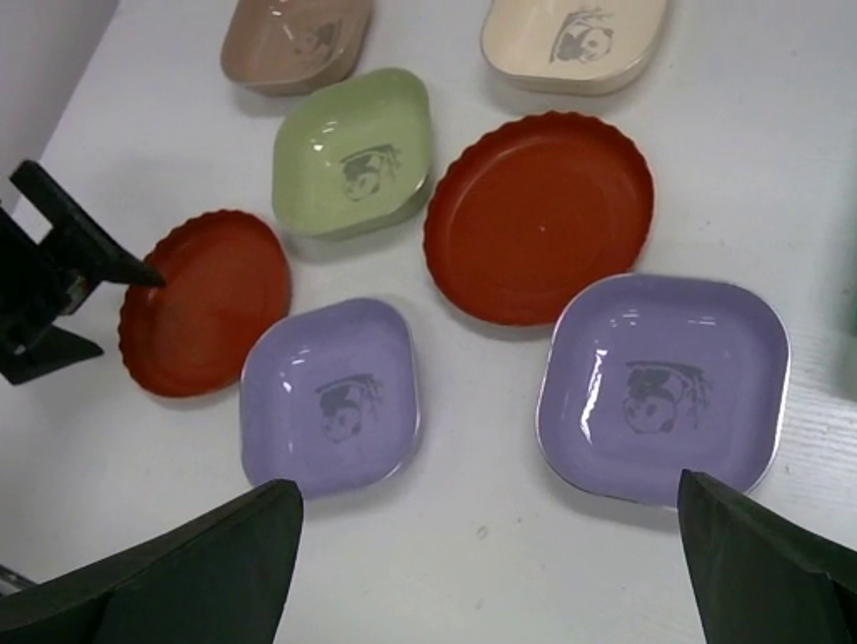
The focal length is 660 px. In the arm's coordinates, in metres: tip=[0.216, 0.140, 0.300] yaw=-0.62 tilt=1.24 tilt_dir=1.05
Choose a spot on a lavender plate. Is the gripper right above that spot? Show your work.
Lavender plate: pixel (669, 367)
Where the gripper would land: (646, 587)
Offset right in the image ≈ 0.028 m
Offset up in the image ≈ 0.137 m
Image right, in the arm's axes = (cos(yaw), sin(yaw)) = (cos(-0.62), sin(-0.62)) = (0.814, -0.581)
Image up, in the arm's axes = (-sin(yaw), cos(yaw)) = (0.581, 0.814)
Move = offset right × image right + offset up × image up = 0.028 × (0.814, -0.581) + 0.137 × (0.581, 0.814) = (0.102, 0.095) m
New position = tip + move = (0.216, 0.140) + (0.102, 0.095) = (0.318, 0.235) m
Length of the move = √(0.102² + 0.095²) = 0.139 m
Lined up (within 0.02 m)? 0.139 ≥ 0.02, so no
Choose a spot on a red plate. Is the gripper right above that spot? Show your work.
Red plate: pixel (539, 212)
Where the gripper would land: (646, 587)
Offset right in the image ≈ -0.054 m
Offset up in the image ≈ 0.271 m
Image right, in the arm's axes = (cos(yaw), sin(yaw)) = (cos(-0.62), sin(-0.62)) = (0.814, -0.581)
Image up, in the arm's axes = (-sin(yaw), cos(yaw)) = (0.581, 0.814)
Move = offset right × image right + offset up × image up = -0.054 × (0.814, -0.581) + 0.271 × (0.581, 0.814) = (0.113, 0.252) m
New position = tip + move = (0.216, 0.140) + (0.113, 0.252) = (0.329, 0.392) m
Length of the move = √(0.113² + 0.252²) = 0.276 m
Lined up (within 0.02 m)? 0.276 ≥ 0.02, so no
